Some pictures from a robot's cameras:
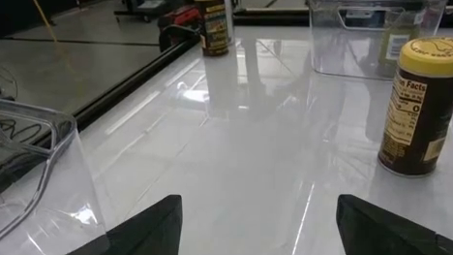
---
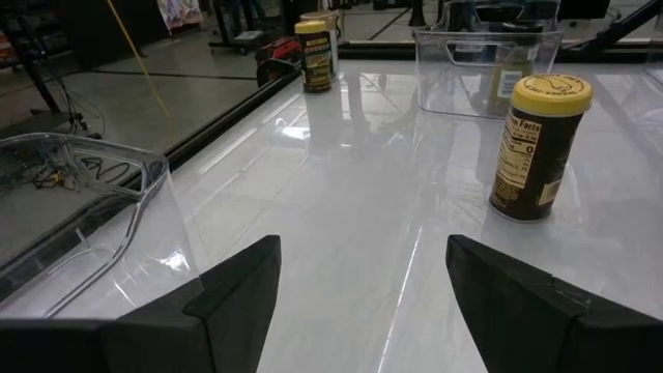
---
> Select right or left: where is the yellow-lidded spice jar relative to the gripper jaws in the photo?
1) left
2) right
2) right
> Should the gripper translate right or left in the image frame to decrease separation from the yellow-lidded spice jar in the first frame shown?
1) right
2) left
1) right
